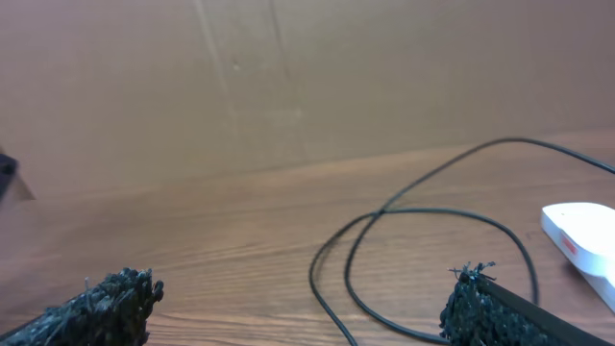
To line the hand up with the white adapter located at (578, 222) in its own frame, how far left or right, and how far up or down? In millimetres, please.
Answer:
right 267, down 100
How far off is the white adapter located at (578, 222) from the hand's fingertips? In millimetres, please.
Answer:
340
